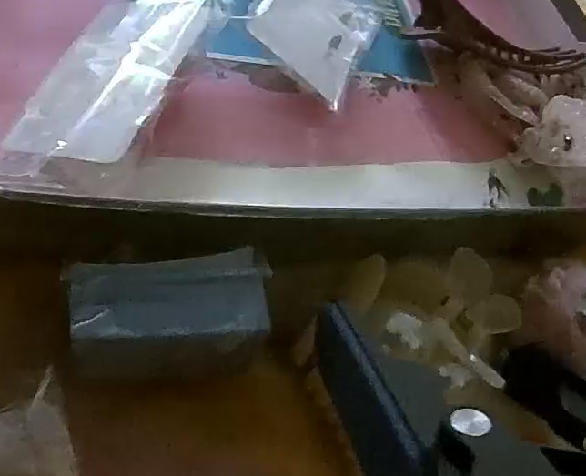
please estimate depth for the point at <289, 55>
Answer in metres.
0.176 metres
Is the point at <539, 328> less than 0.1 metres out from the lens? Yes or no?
no
